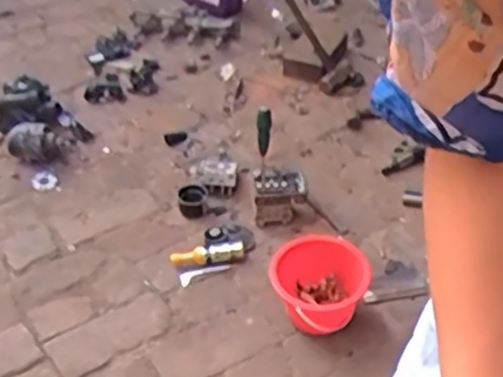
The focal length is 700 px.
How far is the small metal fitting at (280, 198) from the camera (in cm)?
159.4
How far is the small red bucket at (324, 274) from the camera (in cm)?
137.4
